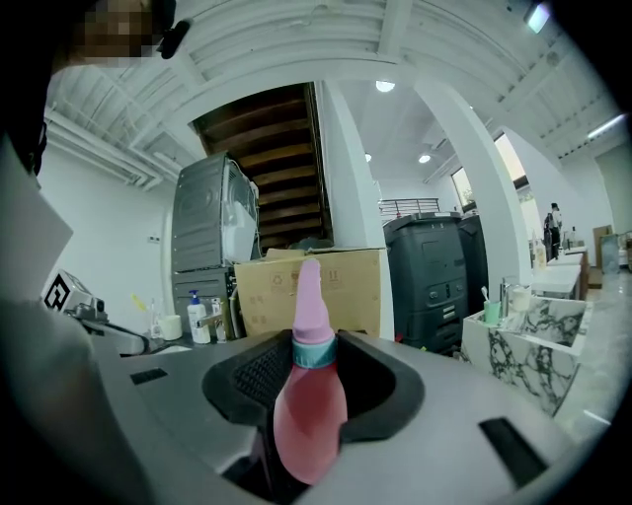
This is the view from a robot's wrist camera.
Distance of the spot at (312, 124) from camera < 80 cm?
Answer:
no
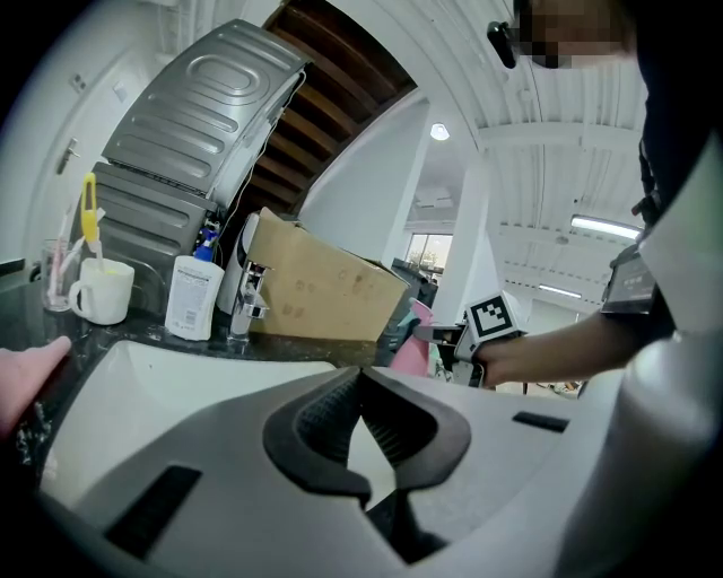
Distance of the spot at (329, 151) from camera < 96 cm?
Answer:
no
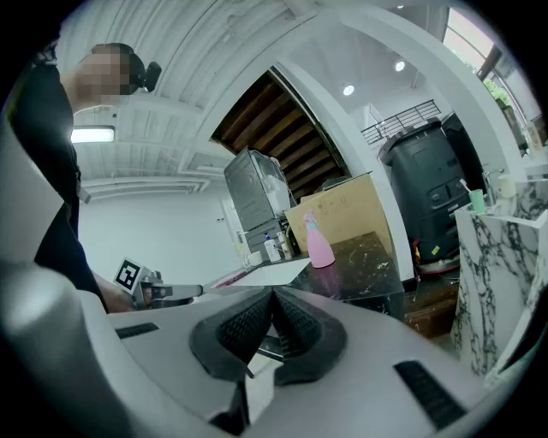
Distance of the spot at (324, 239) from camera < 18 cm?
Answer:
no
